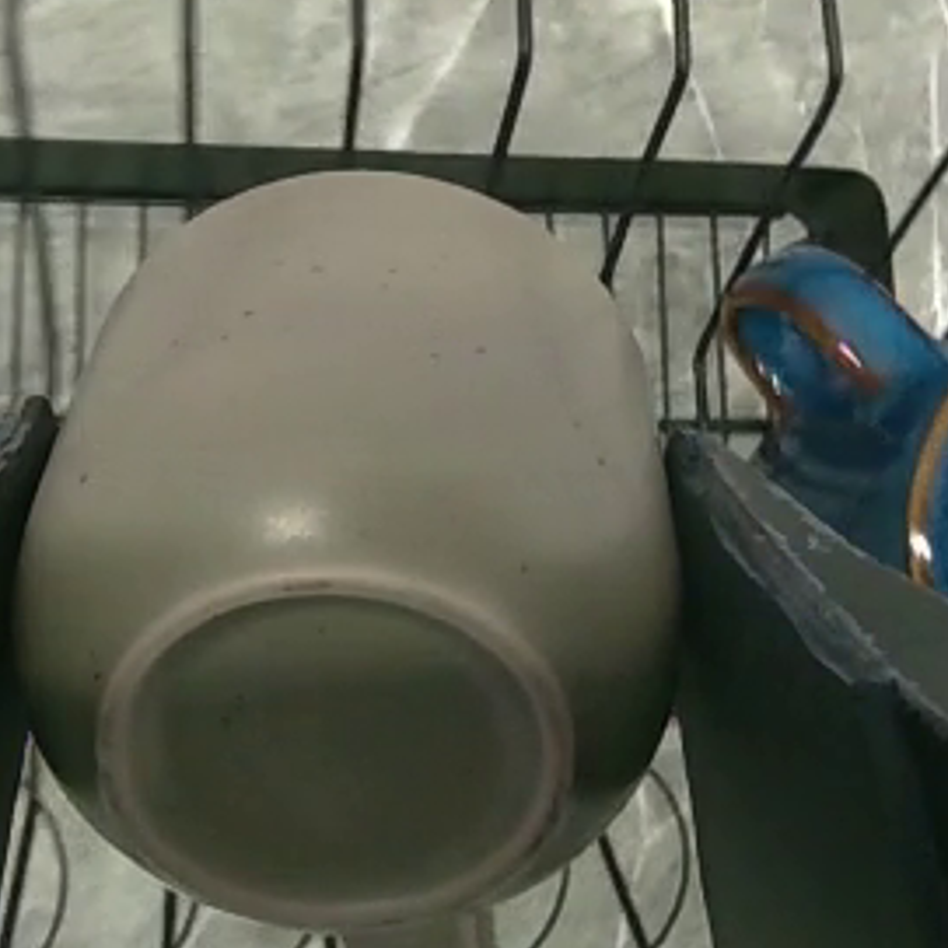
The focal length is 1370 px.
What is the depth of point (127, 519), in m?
0.114
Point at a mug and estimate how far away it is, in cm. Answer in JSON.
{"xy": [348, 571], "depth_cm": 10.7}
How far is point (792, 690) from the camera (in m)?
0.094
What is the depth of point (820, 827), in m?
0.088
